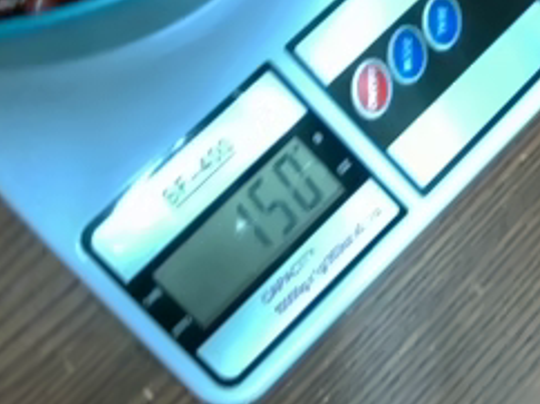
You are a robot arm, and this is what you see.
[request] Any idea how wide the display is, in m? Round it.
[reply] about 0.02 m
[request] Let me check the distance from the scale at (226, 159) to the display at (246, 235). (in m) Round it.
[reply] about 0.02 m
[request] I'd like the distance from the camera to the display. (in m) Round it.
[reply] about 0.19 m
